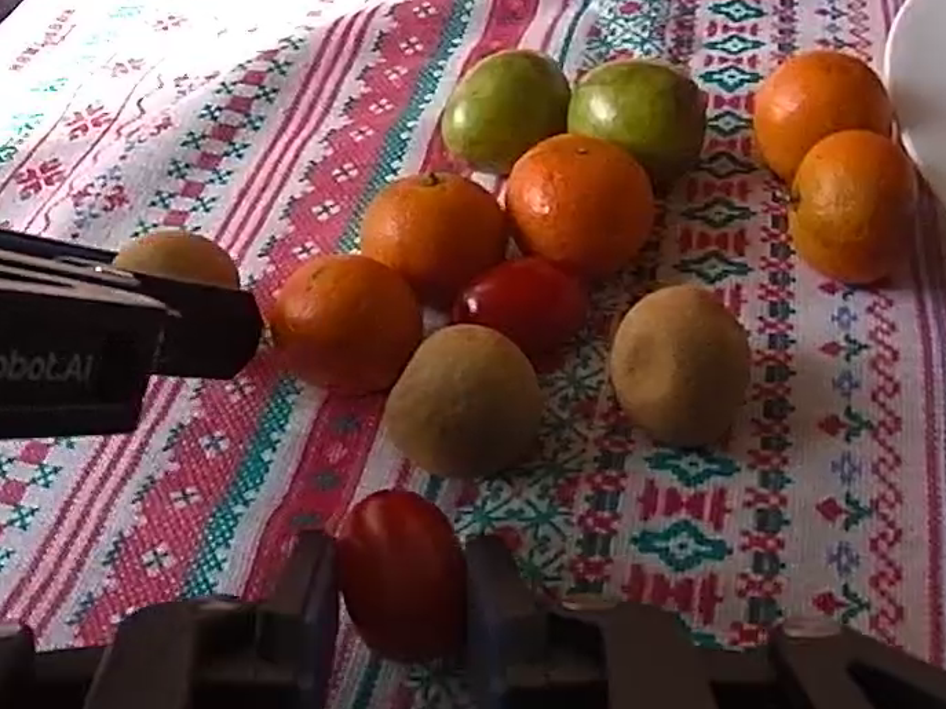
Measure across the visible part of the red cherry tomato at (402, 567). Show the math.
True size ≈ 2.4 cm
Edge pixels: (402, 490), (402, 661)
Size in the image = 661 - 490 = 171 px
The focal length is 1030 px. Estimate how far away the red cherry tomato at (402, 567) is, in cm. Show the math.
Depth = focal length * true size / size in the image = 1030 * 2.4 / 171 = 14.5 cm
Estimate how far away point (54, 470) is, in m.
0.21
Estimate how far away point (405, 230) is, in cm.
21.3
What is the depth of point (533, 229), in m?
0.21
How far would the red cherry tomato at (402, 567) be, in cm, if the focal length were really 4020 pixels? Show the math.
Depth = focal length * true size / size in the image = 4020 * 2.4 / 171 = 56.4 cm
